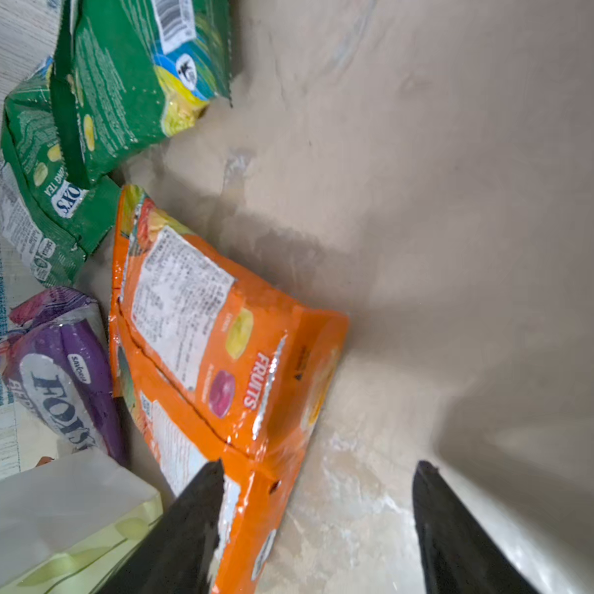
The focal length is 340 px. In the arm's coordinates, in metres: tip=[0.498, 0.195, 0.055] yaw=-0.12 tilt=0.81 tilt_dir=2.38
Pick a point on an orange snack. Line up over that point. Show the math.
Orange snack: at (224, 355)
Spot straight below the gripper: (371, 442)
Error right in the image ≈ -0.048 m
Error up in the image ≈ 0.027 m
Image right, in the arm's axes = (cos(yaw), sin(yaw)) = (cos(-0.12), sin(-0.12)) = (0.993, -0.120)
Image up, in the arm's axes = (-sin(yaw), cos(yaw)) = (0.120, 0.993)
Move = error right · image right + error up · image up = -0.048 · (0.993, -0.120) + 0.027 · (0.120, 0.993) = (-0.044, 0.033) m
Target = tip + move = (0.498, 0.195) + (-0.044, 0.033) = (0.454, 0.228) m
Distance to move = √((-0.044)² + 0.033²) = 0.055 m
Lined up already (within 0.02 m)? 0.055 ≥ 0.02, so no
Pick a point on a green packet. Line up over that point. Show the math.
Green packet: at (56, 219)
Spot straight below the gripper: (371, 442)
Error right in the image ≈ -0.242 m
Error up in the image ≈ 0.098 m
Image right, in the arm's axes = (cos(yaw), sin(yaw)) = (cos(-0.12), sin(-0.12)) = (0.993, -0.120)
Image up, in the arm's axes = (-sin(yaw), cos(yaw)) = (0.120, 0.993)
Move = error right · image right + error up · image up = -0.242 · (0.993, -0.120) + 0.098 · (0.120, 0.993) = (-0.229, 0.126) m
Target = tip + move = (0.498, 0.195) + (-0.229, 0.126) = (0.269, 0.321) m
Distance to move = √((-0.229)² + 0.126²) = 0.261 m
Lined up already (within 0.02 m)? 0.261 ≥ 0.02, so no
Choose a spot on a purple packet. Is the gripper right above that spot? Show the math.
Purple packet: at (49, 357)
Spot straight below the gripper: (371, 442)
Error right in the image ≈ -0.201 m
Error up in the image ≈ 0.010 m
Image right, in the arm's axes = (cos(yaw), sin(yaw)) = (cos(-0.12), sin(-0.12)) = (0.993, -0.120)
Image up, in the arm's axes = (-sin(yaw), cos(yaw)) = (0.120, 0.993)
Move = error right · image right + error up · image up = -0.201 · (0.993, -0.120) + 0.010 · (0.120, 0.993) = (-0.198, 0.034) m
Target = tip + move = (0.498, 0.195) + (-0.198, 0.034) = (0.300, 0.229) m
Distance to move = √((-0.198)² + 0.034²) = 0.201 m
Lined up (within 0.02 m)? 0.201 ≥ 0.02, so no
